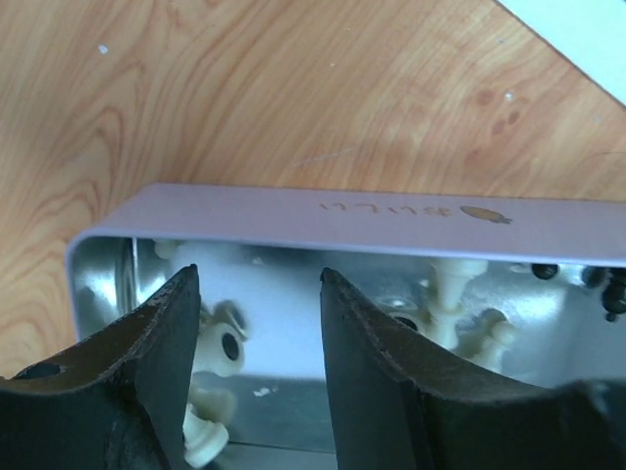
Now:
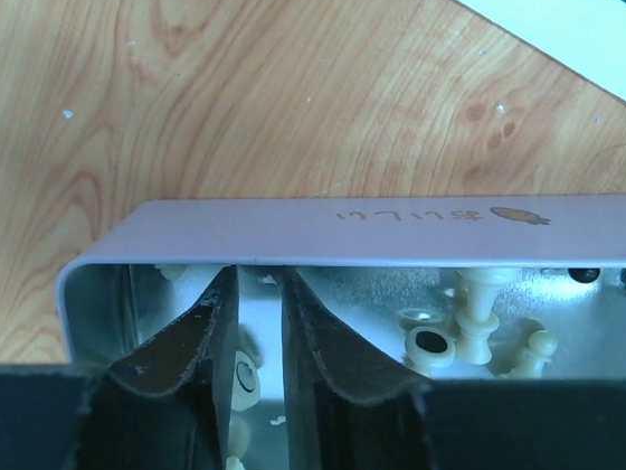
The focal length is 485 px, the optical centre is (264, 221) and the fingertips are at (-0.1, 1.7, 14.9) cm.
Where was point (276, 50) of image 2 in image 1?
[308, 14]
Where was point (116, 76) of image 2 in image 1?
[154, 19]
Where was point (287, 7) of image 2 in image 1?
out of view
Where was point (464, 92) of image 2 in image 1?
[477, 77]
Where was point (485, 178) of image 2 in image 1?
[485, 161]
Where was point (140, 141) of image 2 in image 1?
[168, 84]
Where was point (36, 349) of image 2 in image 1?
[41, 272]
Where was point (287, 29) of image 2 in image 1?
out of view
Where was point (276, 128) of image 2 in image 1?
[298, 87]
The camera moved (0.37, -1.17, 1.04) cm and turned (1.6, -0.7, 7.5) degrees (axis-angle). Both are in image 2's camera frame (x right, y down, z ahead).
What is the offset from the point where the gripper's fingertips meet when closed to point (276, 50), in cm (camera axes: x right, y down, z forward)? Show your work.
In image 1: (308, 14)
Lens distortion: small
With the camera's turn undone = (308, 14) rotated by (-1.6, 0.7, -7.5) degrees = (287, 25)
Parallax in y = 25 - 50 = -25 px
Pixels from centre = 25 - 221 = -196 px
Depth = (focal length * move down - pixels from centre * move ahead) / parallax = (485 * (-1.17) - (-196) * 1.04) / (-25) = (-567.45 - (-203.84)) / (-25) = -363.61 / (-25) = 14.5 cm
Right of the camera = (x - centre x) * depth / focal length = (276 - 264) * 14.5 / 485 = 0.4 cm
Down from the camera = (y - centre y) * depth / focal length = (50 - 221) * 14.5 / 485 = -5.1 cm
Offset = (right, down, depth) - fingertips = (0.4, -5.1, 14.5) - (-0.1, 1.7, 14.9) = (0.5, -6.8, -0.4) cm
Between the fingers? no
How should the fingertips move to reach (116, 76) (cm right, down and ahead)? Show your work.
In image 1: (154, 19)
Lens distortion: small
With the camera's turn undone = (154, 19) rotated by (-1.6, 0.7, -7.5) degrees = (137, 51)
Parallax in y = 51 - 76 = -25 px
Pixels from centre = 51 - 221 = -170 px
Depth = (focal length * move down - pixels from centre * move ahead) / parallax = (485 * (-1.17) - (-170) * 1.04) / (-25) = (-567.45 - (-176.8)) / (-25) = -390.65 / (-25) = 15.6 cm
Right of the camera = (x - centre x) * depth / focal length = (116 - 264) * 15.6 / 485 = -4.8 cm
Down from the camera = (y - centre y) * depth / focal length = (76 - 221) * 15.6 / 485 = -4.7 cm
Offset = (right, down, depth) - fingertips = (-4.8, -4.7, 15.6) - (-0.1, 1.7, 14.9) = (-4.7, -6.4, 0.7) cm
Between the fingers? no
